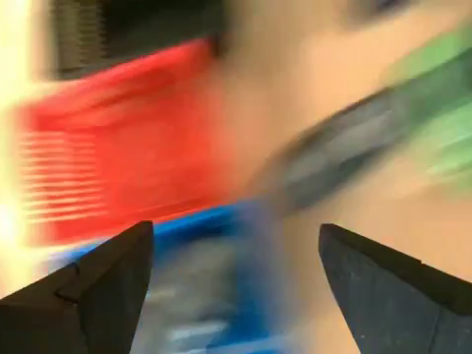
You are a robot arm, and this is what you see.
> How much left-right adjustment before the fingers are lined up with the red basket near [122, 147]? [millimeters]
Close to 83 mm left.
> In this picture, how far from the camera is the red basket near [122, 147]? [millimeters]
The camera is 269 mm from the red basket near [122, 147].
